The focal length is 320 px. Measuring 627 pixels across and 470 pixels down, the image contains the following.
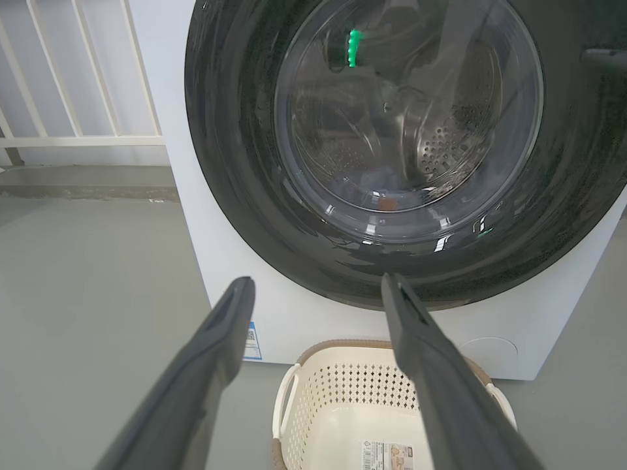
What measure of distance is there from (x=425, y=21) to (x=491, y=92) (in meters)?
0.102

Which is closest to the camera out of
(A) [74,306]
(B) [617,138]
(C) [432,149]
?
(B) [617,138]

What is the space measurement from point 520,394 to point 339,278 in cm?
40.0

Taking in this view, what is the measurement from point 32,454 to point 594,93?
883 mm

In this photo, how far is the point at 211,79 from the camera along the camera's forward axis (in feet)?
1.052

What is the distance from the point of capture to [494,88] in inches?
12.61

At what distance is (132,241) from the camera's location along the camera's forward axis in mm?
1057

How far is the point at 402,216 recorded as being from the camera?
422 millimetres

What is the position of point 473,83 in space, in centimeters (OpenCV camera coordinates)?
(17.1, -16.1, 32.5)

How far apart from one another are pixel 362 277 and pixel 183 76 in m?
0.318

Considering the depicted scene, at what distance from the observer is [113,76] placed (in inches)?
42.70

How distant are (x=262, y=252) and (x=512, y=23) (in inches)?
14.54

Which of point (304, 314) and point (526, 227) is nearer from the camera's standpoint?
point (526, 227)

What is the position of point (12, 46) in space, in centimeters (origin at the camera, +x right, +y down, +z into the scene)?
(-108.0, -67.9, 109.9)

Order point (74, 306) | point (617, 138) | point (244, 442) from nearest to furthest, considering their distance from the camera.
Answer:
point (617, 138), point (244, 442), point (74, 306)

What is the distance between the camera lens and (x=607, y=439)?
451 millimetres

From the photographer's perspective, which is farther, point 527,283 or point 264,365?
point 264,365

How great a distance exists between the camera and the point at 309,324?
52.8 centimetres

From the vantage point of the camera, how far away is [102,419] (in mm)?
546

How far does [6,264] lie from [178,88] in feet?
3.447

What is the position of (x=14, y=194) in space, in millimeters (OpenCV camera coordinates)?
(-1362, -185, 1441)

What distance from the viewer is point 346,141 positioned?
0.391 metres

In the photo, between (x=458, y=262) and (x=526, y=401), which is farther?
(x=526, y=401)
